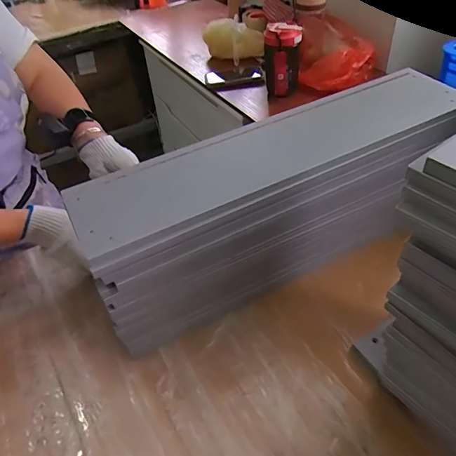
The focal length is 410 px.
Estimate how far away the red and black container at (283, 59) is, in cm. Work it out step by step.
Opposite edges: (283, 21), (282, 97)
True size ≈ 17.2 cm
Size in the image = √((283 - 282)² + (97 - 21)²) = 76 px
Distance from the camera = focal length · true size / size in the image = 410 · 17.2 / 76 = 92.8 cm
